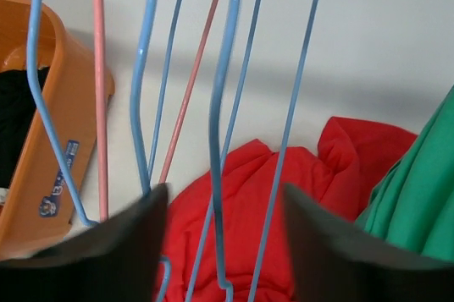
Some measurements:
> Suppose someone pokes the red cloth at pixel x=358, y=151 so it slides left in the picture; does it go toward the centre or away from the centre of the frame?
1: toward the centre
2: away from the centre
1
> Suppose the fabric at pixel x=434, y=205 gets flicked horizontally so it crosses the whole picture before leaving. Does it go right or left?
1: left
2: right
1
